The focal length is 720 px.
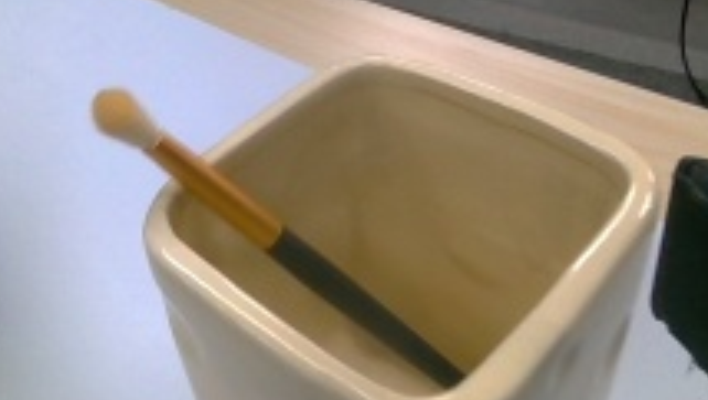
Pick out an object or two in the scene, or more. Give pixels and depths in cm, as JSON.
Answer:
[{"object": "brush", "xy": [269, 233], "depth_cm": 16.0}]

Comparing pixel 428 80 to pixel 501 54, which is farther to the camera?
pixel 501 54

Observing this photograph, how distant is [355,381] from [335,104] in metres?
0.083

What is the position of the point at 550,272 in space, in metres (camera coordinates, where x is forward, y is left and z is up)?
(0.187, -0.047, -0.017)

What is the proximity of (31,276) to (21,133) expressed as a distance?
0.328 ft

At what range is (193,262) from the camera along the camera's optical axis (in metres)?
0.134

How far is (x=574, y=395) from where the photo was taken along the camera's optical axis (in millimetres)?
145

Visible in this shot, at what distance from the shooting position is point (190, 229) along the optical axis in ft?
0.515

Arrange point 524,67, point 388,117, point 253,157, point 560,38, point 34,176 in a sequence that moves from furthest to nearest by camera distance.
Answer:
point 560,38
point 524,67
point 34,176
point 388,117
point 253,157

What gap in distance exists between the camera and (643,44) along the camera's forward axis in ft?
4.920

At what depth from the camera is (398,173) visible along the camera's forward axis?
0.199 m

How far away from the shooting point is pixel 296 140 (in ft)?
0.575

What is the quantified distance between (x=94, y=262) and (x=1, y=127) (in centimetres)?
12.1

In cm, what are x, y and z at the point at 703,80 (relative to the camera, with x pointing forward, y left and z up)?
(140.6, -63.8, 22.4)

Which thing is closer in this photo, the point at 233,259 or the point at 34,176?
the point at 233,259

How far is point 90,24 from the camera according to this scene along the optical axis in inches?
16.54

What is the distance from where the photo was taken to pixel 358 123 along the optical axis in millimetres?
188

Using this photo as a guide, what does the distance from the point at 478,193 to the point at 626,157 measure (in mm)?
44
